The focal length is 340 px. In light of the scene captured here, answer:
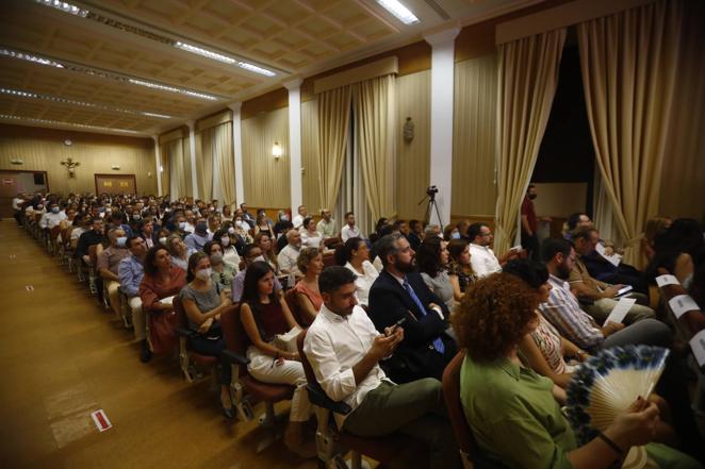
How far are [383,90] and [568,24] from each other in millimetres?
3222

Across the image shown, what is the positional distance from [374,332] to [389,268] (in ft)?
1.73

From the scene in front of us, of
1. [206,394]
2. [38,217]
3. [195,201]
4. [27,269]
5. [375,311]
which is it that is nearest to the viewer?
[375,311]

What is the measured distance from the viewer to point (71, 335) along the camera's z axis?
3918 mm

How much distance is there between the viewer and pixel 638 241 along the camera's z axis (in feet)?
15.1

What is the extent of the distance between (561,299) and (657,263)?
1550mm

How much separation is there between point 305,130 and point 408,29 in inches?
142

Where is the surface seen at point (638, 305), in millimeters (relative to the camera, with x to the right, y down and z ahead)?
(2455, 613, 2904)

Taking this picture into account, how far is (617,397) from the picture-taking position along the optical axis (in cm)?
114

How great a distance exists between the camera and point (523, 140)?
17.7 ft

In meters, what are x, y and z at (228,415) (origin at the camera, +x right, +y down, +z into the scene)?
(-0.92, 1.34, 2.50)

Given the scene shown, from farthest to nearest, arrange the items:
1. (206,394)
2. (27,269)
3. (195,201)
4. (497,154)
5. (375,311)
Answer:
(195,201)
(27,269)
(497,154)
(206,394)
(375,311)

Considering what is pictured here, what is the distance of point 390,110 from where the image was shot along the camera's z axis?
6.84 meters

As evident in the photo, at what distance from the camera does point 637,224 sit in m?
4.61

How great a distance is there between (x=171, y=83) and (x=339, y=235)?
21.1ft

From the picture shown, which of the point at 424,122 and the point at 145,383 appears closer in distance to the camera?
the point at 145,383

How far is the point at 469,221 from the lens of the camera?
6.17m

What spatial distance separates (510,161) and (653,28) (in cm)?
226

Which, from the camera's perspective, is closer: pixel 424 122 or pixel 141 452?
pixel 141 452

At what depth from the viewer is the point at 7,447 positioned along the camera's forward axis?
2.23m

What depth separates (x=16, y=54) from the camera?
22.9ft

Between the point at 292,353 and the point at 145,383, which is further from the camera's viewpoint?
the point at 145,383

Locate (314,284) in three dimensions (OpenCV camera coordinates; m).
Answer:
(-0.33, 0.44, 2.97)
